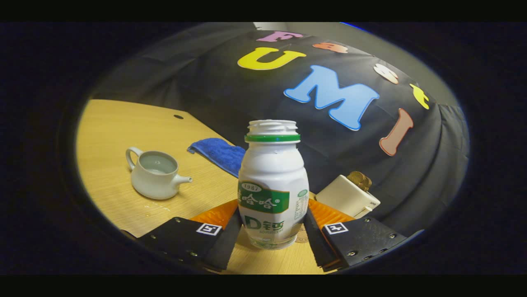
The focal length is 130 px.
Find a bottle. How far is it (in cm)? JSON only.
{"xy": [273, 185], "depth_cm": 8.1}
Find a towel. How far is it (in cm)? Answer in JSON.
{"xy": [224, 154], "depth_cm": 37.3}
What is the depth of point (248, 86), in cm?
47.2
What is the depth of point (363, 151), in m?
0.40
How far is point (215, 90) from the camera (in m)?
0.53
